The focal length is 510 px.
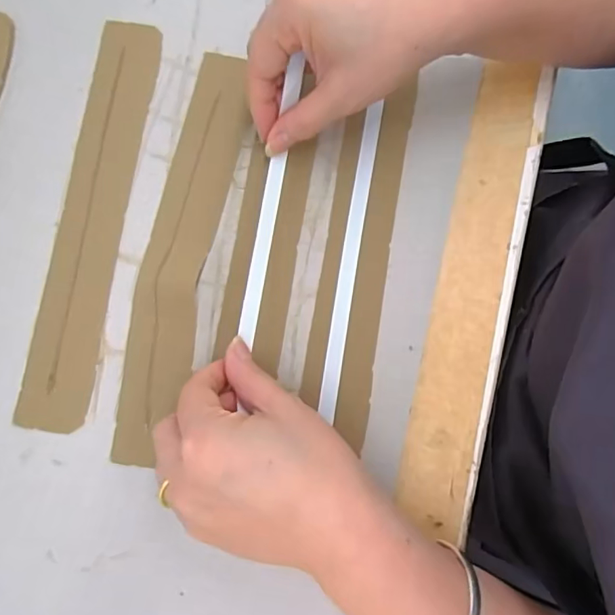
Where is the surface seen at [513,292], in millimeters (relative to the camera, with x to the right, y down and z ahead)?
(121, -9, 301)

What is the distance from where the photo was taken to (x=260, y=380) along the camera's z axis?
261 mm

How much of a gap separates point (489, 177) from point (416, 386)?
0.137 meters

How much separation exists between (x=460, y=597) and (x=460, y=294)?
0.158 m

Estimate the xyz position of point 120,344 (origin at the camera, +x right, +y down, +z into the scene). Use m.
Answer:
(-0.109, 0.022, 0.297)

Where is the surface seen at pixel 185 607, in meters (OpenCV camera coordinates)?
(-0.065, 0.160, 0.271)

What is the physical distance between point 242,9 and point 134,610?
36.9 cm

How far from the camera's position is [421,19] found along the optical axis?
0.811ft

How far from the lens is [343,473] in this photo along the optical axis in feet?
0.734

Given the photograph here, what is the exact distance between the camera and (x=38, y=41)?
33.1 centimetres

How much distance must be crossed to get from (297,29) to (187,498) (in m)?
0.227

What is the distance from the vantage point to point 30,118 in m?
0.319

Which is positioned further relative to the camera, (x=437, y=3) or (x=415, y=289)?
(x=415, y=289)

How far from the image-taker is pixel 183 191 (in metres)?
0.315

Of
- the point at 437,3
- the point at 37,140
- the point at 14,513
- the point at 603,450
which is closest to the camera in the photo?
the point at 603,450

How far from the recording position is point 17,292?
301 mm

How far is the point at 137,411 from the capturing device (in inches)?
11.40

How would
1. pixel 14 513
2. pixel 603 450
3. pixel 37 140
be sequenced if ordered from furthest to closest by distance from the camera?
pixel 37 140, pixel 14 513, pixel 603 450

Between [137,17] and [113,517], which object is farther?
[137,17]

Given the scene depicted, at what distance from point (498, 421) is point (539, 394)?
0.036 metres

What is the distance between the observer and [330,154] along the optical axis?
320 mm

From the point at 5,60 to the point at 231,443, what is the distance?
0.292 metres
